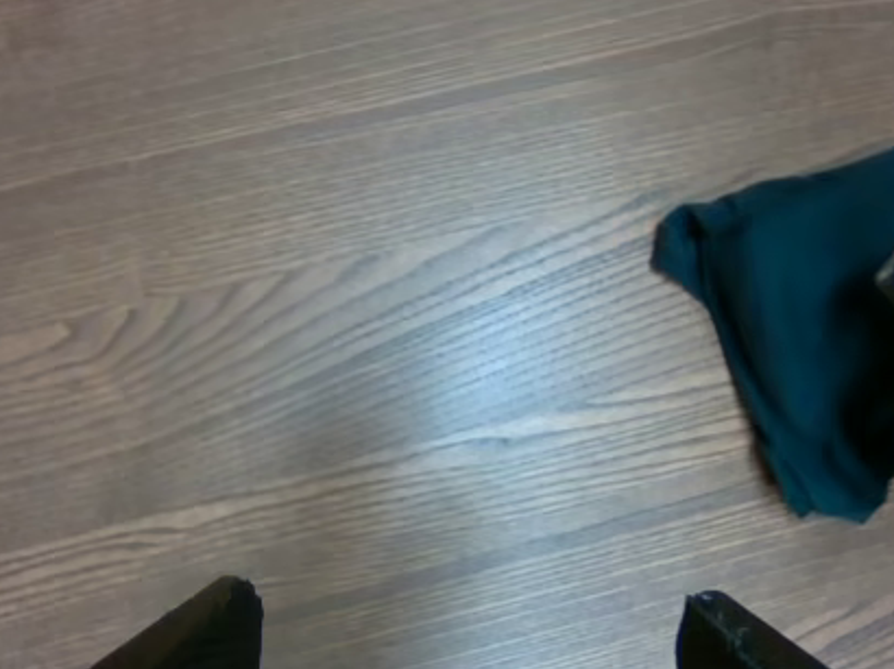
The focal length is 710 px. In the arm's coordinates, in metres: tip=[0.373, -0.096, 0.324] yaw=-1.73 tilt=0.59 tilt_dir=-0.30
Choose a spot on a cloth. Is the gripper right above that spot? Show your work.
Cloth: at (775, 251)
Going straight down, the gripper lands at: (418, 490)
Error right in the picture: about 0.211 m
Error up in the picture: about 0.146 m
Picture right, in the arm's axes = (cos(yaw), sin(yaw)) = (cos(-1.73), sin(-1.73)) = (-0.159, -0.987)
Picture up, in the arm's axes = (-sin(yaw), cos(yaw)) = (0.987, -0.159)
Move = error right * picture right + error up * picture up = 0.211 * (-0.159, -0.987) + 0.146 * (0.987, -0.159) = (0.111, -0.231) m
Goal = tip + move = (0.373, -0.096) + (0.111, -0.231) = (0.484, -0.327) m
Distance to move = sqrt(0.111^2 + (-0.231)^2) = 0.256 m
Lined up (within 0.02 m)? 0.256 >= 0.02, so no
